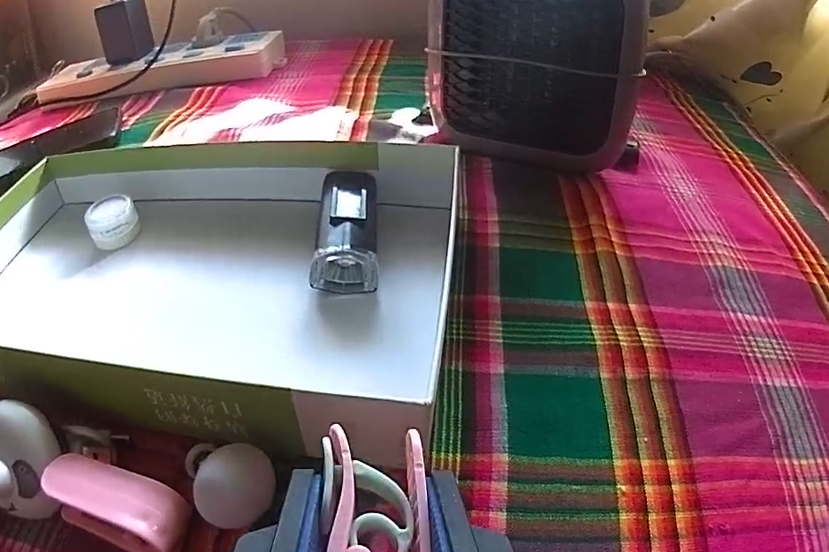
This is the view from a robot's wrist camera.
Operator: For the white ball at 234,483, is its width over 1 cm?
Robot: Yes
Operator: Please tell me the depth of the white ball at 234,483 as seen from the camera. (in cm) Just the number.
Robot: 14.4
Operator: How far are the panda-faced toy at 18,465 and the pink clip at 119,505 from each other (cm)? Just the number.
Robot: 4.5
